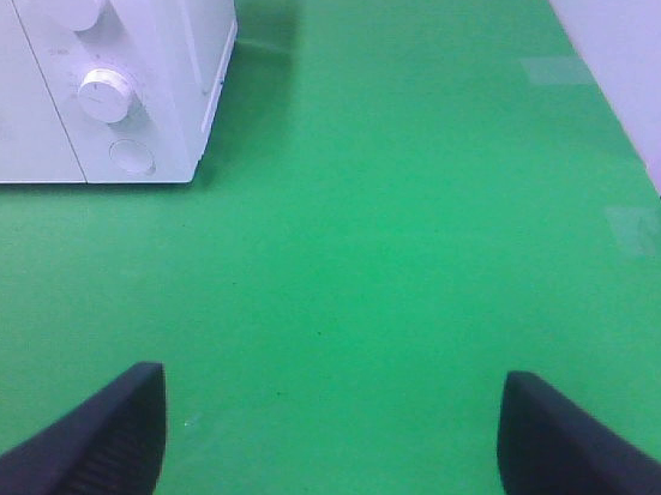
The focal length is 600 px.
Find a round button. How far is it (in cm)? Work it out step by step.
Location: (76, 7)
Endpoints: (44, 8), (102, 8)
Apparent size = 102 - 44 = 58 px
Physical size ≈ 3.7 cm
Depth = focal length · physical size / apparent size = 600 · 3.7 / 58 = 38.3 cm
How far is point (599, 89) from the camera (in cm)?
63.2
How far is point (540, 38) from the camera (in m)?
0.703
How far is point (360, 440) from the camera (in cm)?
37.0
